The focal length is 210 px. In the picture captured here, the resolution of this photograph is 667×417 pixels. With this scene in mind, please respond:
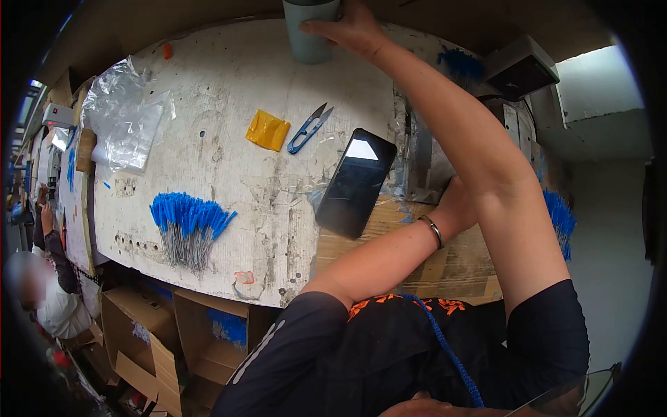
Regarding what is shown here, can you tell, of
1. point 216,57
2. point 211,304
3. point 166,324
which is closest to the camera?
point 216,57

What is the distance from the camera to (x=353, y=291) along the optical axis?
282 mm

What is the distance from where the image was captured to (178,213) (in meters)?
0.28

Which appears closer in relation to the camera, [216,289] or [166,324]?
[216,289]

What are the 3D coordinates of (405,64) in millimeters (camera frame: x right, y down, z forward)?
(79, -167, 191)

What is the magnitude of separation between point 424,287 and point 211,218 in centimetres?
40.0

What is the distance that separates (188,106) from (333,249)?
1.272 ft

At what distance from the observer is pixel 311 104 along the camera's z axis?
12.80 inches

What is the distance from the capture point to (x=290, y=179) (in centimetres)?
33.4

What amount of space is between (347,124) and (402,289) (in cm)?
30.4

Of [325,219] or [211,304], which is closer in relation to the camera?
[325,219]

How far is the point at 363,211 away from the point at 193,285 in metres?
0.35

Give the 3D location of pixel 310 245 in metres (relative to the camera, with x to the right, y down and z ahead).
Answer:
(-0.042, 0.054, 0.345)

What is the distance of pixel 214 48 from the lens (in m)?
0.29

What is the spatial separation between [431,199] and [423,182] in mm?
32

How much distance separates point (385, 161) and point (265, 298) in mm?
317

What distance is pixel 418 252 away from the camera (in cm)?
29.7

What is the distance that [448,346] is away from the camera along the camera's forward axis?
16.9cm

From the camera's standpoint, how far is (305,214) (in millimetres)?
340

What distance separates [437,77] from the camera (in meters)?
0.18

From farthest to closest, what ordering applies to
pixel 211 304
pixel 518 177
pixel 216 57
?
1. pixel 211 304
2. pixel 216 57
3. pixel 518 177

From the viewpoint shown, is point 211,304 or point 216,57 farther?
point 211,304

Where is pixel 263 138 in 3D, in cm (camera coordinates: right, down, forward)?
(-11.5, -11.6, 31.2)
